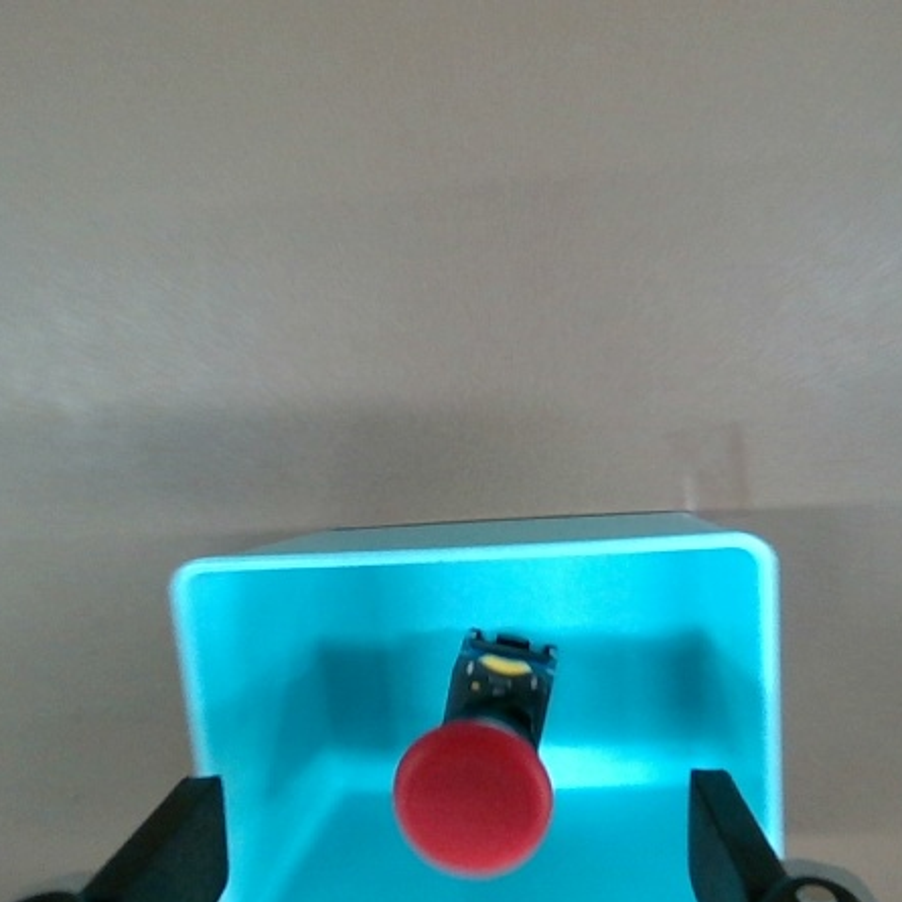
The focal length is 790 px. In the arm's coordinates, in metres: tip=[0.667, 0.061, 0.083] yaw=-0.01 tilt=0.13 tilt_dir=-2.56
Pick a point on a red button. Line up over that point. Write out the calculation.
Red button: at (471, 791)
Where the gripper would land: (473, 754)
Gap right in the image: about 0.000 m
Gap up in the image: about -0.009 m
Image right, in the arm's axes = (cos(yaw), sin(yaw)) = (cos(-0.01), sin(-0.01)) = (1.000, -0.010)
Image up, in the arm's axes = (-sin(yaw), cos(yaw)) = (0.010, 1.000)
Move = gap right * image right + gap up * image up = 0.000 * (1.000, -0.010) + (-0.009) * (0.010, 1.000) = (0.000, -0.009) m
New position = tip + move = (0.667, 0.061) + (0.000, -0.009) = (0.667, 0.052) m
Distance to move = sqrt(0.000^2 + (-0.009)^2) = 0.009 m
Lined up already (within 0.02 m)? 0.009 < 0.02, so yes
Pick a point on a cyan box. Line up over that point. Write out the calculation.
Cyan box: at (323, 637)
Where the gripper would land: (473, 754)
Gap right in the image: about -0.061 m
Gap up in the image: about 0.000 m
Image right, in the arm's axes = (cos(yaw), sin(yaw)) = (cos(-0.01), sin(-0.01)) = (1.000, -0.010)
Image up, in the arm's axes = (-sin(yaw), cos(yaw)) = (0.010, 1.000)
Move = gap right * image right + gap up * image up = -0.061 * (1.000, -0.010) + 0.000 * (0.010, 1.000) = (-0.061, 0.001) m
New position = tip + move = (0.667, 0.061) + (-0.061, 0.001) = (0.606, 0.062) m
Distance to move = sqrt((-0.061)^2 + 0.001^2) = 0.061 m
Lined up already (within 0.02 m)? 0.061 >= 0.02, so no
